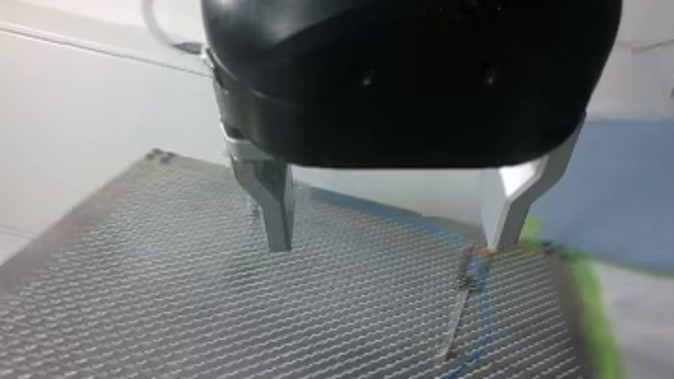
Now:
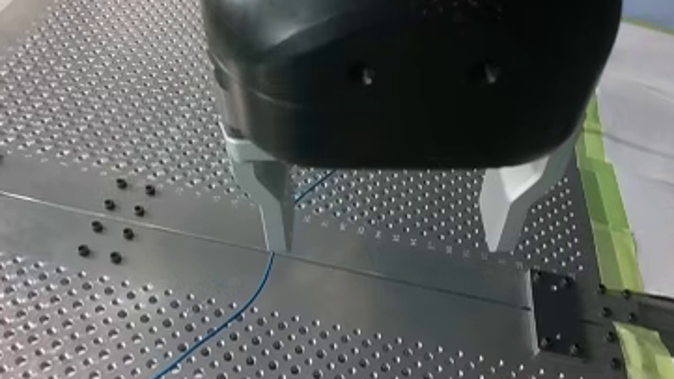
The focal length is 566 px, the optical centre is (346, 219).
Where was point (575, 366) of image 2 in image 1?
out of view
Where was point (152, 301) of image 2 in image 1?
out of view
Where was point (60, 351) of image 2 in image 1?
out of view
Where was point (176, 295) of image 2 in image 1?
out of view
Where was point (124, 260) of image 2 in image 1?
out of view
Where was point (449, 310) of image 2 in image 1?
out of view
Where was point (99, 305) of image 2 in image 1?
out of view
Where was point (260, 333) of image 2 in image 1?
out of view
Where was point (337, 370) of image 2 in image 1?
out of view
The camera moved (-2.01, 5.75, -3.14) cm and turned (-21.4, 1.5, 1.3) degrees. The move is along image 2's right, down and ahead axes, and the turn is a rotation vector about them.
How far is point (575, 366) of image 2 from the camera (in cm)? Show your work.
Match in image 1: out of view, so can't triangulate
Depth by eye ≈ 55.3 cm
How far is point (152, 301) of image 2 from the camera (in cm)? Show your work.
Match in image 1: out of view, so can't triangulate
Depth by eye ≈ 51.7 cm
